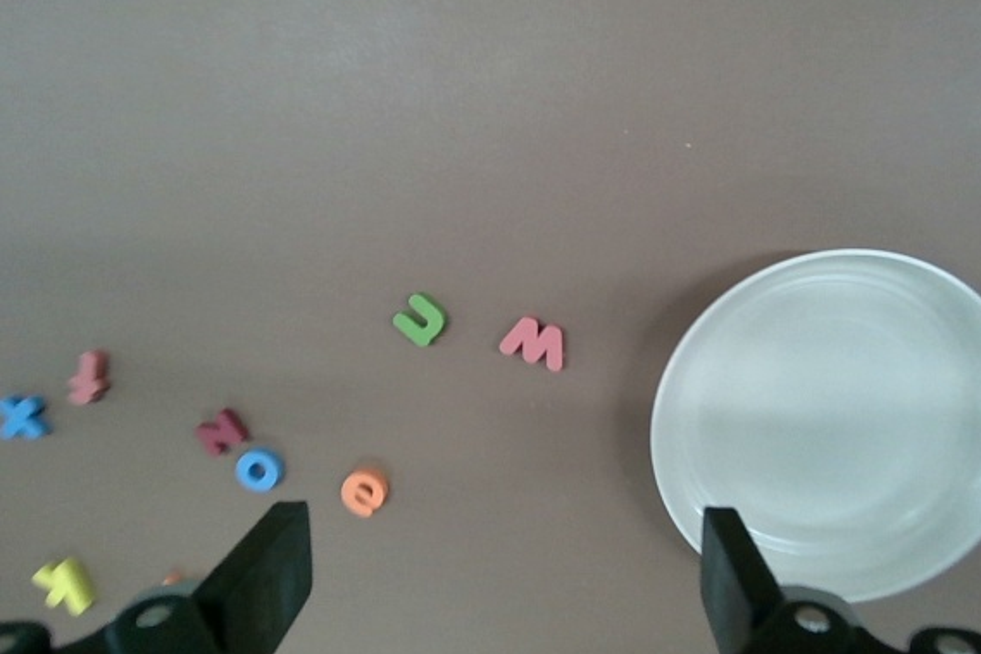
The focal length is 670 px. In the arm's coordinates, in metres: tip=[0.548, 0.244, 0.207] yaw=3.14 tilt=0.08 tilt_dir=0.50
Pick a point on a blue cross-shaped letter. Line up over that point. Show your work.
Blue cross-shaped letter: at (21, 409)
Going straight down, the gripper lands at: (557, 329)
Offset right in the picture ≈ -0.320 m
Offset up in the picture ≈ -0.048 m
Picture right, in the arm's axes = (cos(yaw), sin(yaw)) = (cos(3.14), sin(3.14)) = (-1.000, 0.002)
Picture up, in the arm's axes = (-sin(yaw), cos(yaw)) = (-0.002, -1.000)
Move = offset right × picture right + offset up × picture up = -0.320 × (-1.000, 0.002) + (-0.048) × (-0.002, -1.000) = (0.320, 0.047) m
Target = tip + move = (0.548, 0.244) + (0.320, 0.047) = (0.868, 0.291) m
Distance to move = √(0.320² + 0.047²) = 0.323 m
Lined up before the move (within 0.02 m)? 0.323 ≥ 0.02, so no
